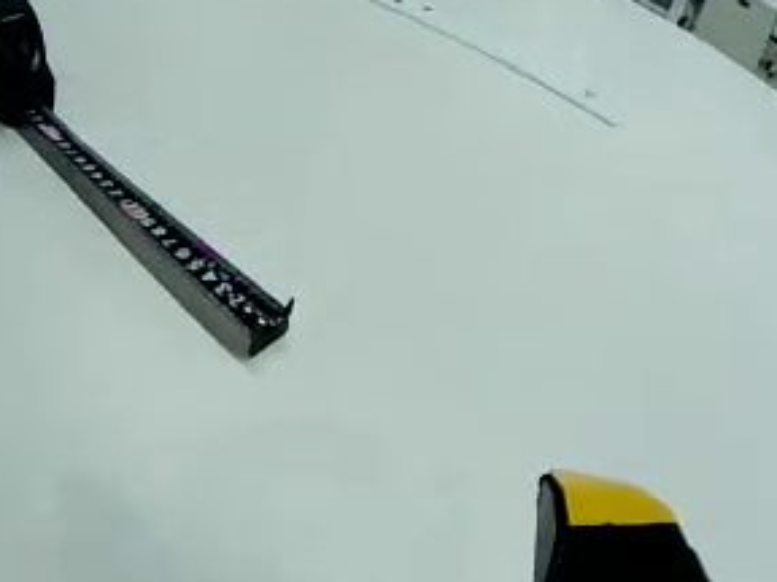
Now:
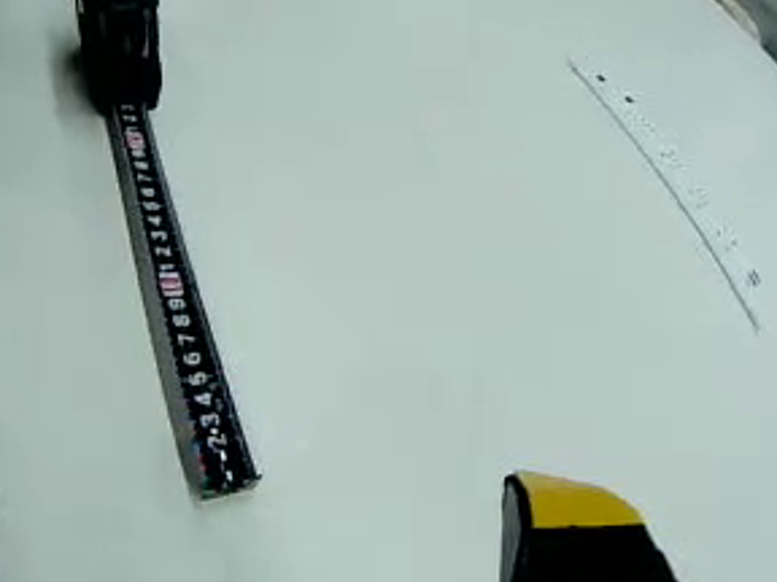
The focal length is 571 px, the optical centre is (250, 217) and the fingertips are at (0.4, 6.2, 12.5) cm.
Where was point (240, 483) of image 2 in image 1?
[276, 331]
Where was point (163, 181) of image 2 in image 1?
[89, 149]
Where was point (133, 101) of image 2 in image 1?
[35, 106]
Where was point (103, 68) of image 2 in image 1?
out of view
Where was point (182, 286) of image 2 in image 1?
[144, 210]
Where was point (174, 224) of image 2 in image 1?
[114, 173]
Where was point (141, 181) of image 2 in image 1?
[71, 155]
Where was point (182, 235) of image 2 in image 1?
[125, 177]
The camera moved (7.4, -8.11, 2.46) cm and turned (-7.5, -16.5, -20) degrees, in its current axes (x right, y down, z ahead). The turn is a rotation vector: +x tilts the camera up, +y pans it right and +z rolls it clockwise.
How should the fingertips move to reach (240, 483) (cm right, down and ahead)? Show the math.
In image 1: (276, 331)
Lens distortion: too large to triangulate
Depth ≈ 21.9 cm
Right of the camera ≈ -0.4 cm
Down from the camera ≈ 11.1 cm
From the fingertips = (right, down, depth) − fingertips = (-0.4, 11.1, 21.9) − (0.4, 6.2, 12.5) = (-0.8, 4.9, 9.4) cm
Between the fingers? no
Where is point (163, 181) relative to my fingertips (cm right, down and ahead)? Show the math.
In image 1: (89, 149)
Lens distortion: small
Without the rotation = (89, 149) rotated by (7.5, 16.5, 20) degrees = (298, 53)
Disparity in x = 298 − 163 = 135 px
Pixels from centre = 298 − 250 = 48 px
Depth = (focal length × move right − pixels from centre × move ahead) / disparity = (571 × 7.4 − 48 × 2.46) / 135 = (4225.4 − 118.08) / 135 = 4107.32 / 135 = 30.4 cm
Right of the camera = (x − centre x) × depth / focal length = (163 − 250) × 30.4 / 571 = -4.6 cm
Down from the camera = (y − centre y) × depth / focal length = (181 − 217) × 30.4 / 571 = -1.9 cm
From the fingertips = (right, down, depth) − fingertips = (-4.6, -1.9, 30.4) − (0.4, 6.2, 12.5) = (-5.0, -8.1, 17.9) cm
Between the fingers? no
